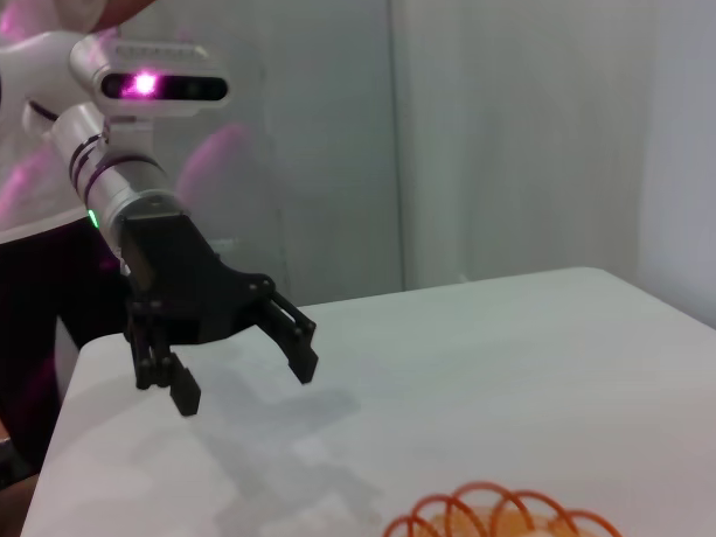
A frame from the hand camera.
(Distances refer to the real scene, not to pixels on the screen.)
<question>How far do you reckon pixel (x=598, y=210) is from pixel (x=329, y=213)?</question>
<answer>3.3 feet</answer>
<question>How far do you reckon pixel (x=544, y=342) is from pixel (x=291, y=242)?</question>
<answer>4.0 feet</answer>
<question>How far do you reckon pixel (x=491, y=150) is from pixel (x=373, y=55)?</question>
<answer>2.0 feet</answer>
